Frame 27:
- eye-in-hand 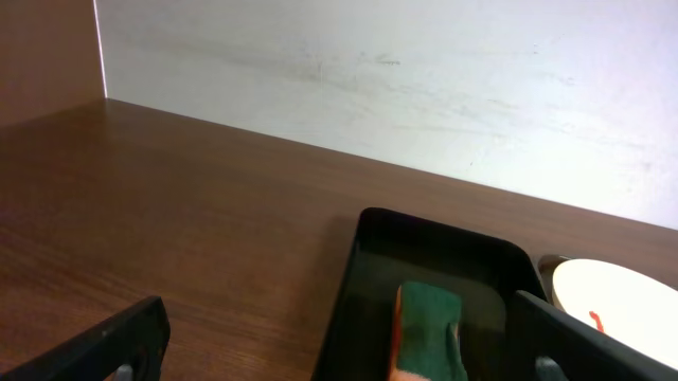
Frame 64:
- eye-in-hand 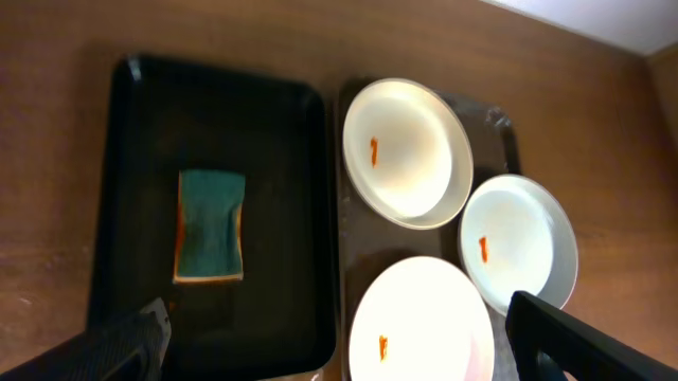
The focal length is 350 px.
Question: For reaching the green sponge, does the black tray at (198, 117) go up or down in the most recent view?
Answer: down

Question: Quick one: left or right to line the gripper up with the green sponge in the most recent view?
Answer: left

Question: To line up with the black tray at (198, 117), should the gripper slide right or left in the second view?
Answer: left

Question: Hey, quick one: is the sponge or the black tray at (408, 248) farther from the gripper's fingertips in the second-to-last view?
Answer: black tray

